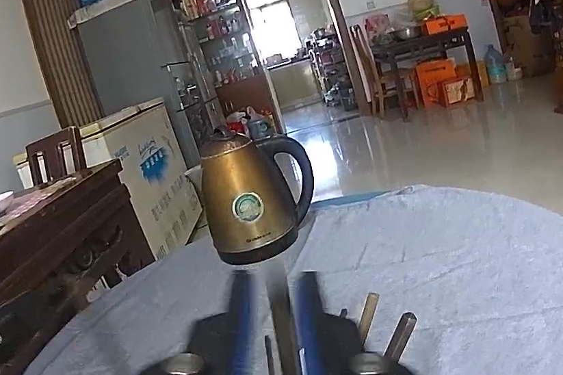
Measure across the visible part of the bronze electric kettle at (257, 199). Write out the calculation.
Physical size ≈ 20.9 cm
Edges: (256, 142), (260, 261)
Size in the image = √((260 - 256)² + (261 - 142)²) = 119 px
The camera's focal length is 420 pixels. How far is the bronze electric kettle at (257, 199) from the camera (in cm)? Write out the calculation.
Depth = focal length · physical size / size in the image = 420 · 20.9 / 119 = 73.8 cm
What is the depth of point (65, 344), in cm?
61.8
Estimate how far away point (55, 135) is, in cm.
151.7
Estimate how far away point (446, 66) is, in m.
4.004
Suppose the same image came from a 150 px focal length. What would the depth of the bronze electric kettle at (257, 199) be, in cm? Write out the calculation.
Depth = focal length · physical size / size in the image = 150 · 20.9 / 119 = 26.3 cm
